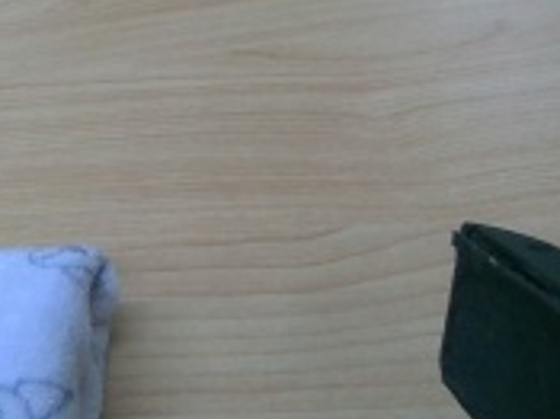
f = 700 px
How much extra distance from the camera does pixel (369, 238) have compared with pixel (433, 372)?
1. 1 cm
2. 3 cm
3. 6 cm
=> 2.
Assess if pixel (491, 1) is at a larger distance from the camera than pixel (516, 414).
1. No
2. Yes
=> 2.
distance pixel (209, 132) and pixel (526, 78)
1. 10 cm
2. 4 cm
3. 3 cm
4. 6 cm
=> 1.
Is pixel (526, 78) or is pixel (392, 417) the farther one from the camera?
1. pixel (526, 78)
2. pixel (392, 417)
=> 1.
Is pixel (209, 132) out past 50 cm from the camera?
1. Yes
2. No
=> 2.
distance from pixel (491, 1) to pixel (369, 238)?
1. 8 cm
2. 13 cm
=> 2.
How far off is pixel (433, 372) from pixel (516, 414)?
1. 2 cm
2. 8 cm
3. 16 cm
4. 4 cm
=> 2.
